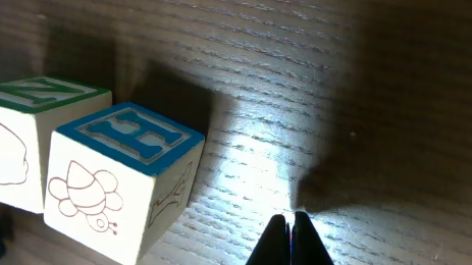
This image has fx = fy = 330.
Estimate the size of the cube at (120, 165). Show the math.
Physical span ≈ 4.1 cm
Endpoints: (85, 245), (146, 109)
Span in the image = √((146 - 85)² + (245 - 109)²) = 149 px
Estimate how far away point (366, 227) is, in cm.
10.0
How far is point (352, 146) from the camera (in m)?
0.093
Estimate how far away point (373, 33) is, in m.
0.084
